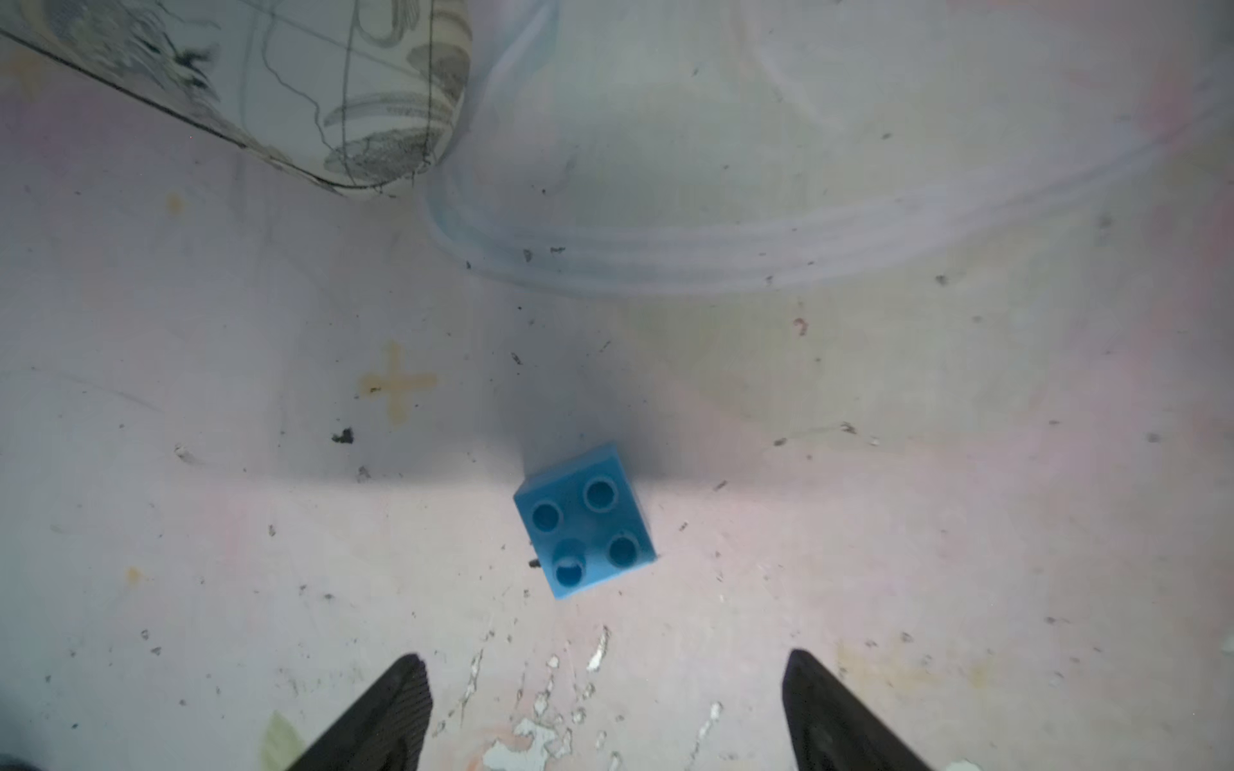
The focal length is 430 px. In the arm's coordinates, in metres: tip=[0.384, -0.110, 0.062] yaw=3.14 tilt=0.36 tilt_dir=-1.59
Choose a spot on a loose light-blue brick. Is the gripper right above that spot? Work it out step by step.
Loose light-blue brick: at (583, 522)
Going straight down, the gripper lands at: (603, 587)
Offset right in the image: about -0.006 m
Offset up in the image: about 0.018 m
Image right, in the arm's axes = (cos(yaw), sin(yaw)) = (cos(3.14), sin(3.14)) = (-1.000, 0.002)
Image up, in the arm's axes = (-sin(yaw), cos(yaw)) = (-0.002, -1.000)
Move = offset right * image right + offset up * image up = -0.006 * (-1.000, 0.002) + 0.018 * (-0.002, -1.000) = (0.006, -0.018) m
Target = tip + move = (0.384, -0.110) + (0.006, -0.018) = (0.390, -0.128) m
Length of the move = sqrt(0.006^2 + (-0.018)^2) = 0.019 m
Lined up (within 0.02 m)? 0.019 < 0.02, so yes
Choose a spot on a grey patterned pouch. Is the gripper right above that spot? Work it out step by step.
Grey patterned pouch: at (300, 88)
Going straight down, the gripper lands at: (603, 587)
Offset right in the image: about -0.067 m
Offset up in the image: about 0.119 m
Image right, in the arm's axes = (cos(yaw), sin(yaw)) = (cos(3.14), sin(3.14)) = (-1.000, 0.002)
Image up, in the arm's axes = (-sin(yaw), cos(yaw)) = (-0.002, -1.000)
Move = offset right * image right + offset up * image up = -0.067 * (-1.000, 0.002) + 0.119 * (-0.002, -1.000) = (0.067, -0.119) m
Target = tip + move = (0.384, -0.110) + (0.067, -0.119) = (0.451, -0.229) m
Length of the move = sqrt(0.067^2 + (-0.119)^2) = 0.137 m
Lined up (within 0.02 m)? 0.137 >= 0.02, so no
